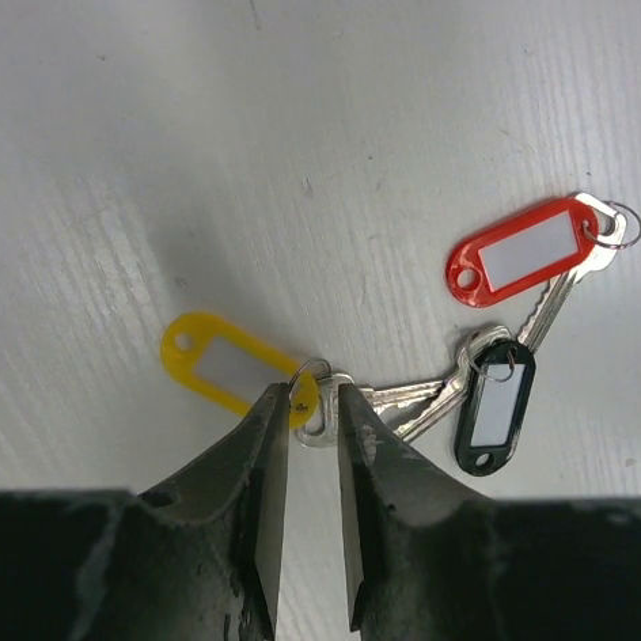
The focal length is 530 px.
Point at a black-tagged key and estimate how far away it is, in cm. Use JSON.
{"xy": [493, 410], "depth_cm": 17.4}
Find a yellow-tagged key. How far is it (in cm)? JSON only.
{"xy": [219, 360], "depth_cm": 15.3}
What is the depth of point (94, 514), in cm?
3.3
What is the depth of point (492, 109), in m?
0.147
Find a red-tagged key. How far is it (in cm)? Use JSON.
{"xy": [535, 245], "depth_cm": 15.8}
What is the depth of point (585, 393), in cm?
18.0
